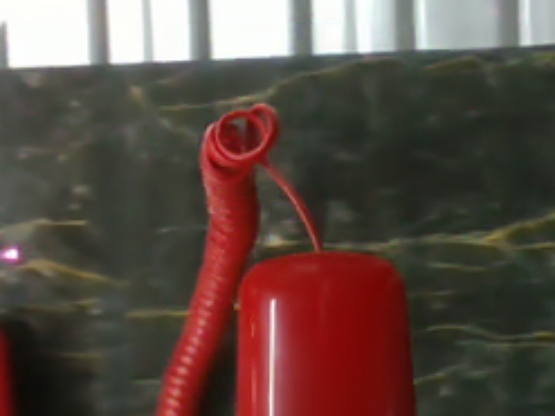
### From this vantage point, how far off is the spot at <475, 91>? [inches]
15.2 inches

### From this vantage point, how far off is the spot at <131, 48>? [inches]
15.9 inches

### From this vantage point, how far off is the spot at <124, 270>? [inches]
15.8 inches

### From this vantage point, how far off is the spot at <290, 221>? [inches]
15.5 inches

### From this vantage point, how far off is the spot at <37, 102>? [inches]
16.0 inches

